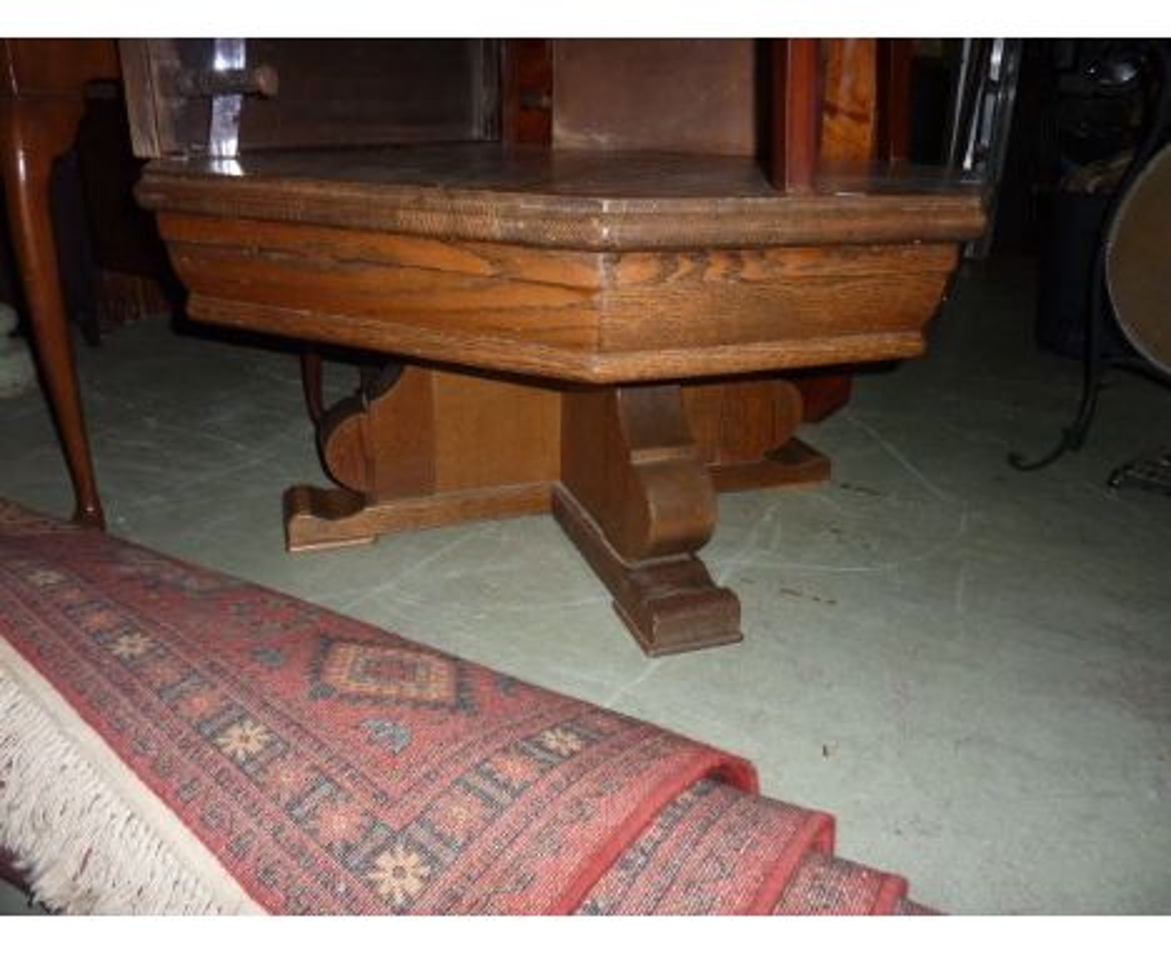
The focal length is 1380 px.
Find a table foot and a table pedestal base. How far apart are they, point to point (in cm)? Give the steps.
Table foot: pixel (654, 589), depth ≈ 119.6 cm
Table pedestal base: pixel (566, 474), depth ≈ 141.9 cm
Gap across the image ≈ 12.8 cm
Depth gap = 141.9 - 119.6 = 22.3 cm
Distance = √(gap across the image² + depth gap²) = √(12.8² + 22.3²) = 25.7 cm
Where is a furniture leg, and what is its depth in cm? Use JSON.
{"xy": [644, 514], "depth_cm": 119.9}
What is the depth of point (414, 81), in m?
1.43
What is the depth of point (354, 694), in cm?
91.1
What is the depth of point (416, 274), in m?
1.01
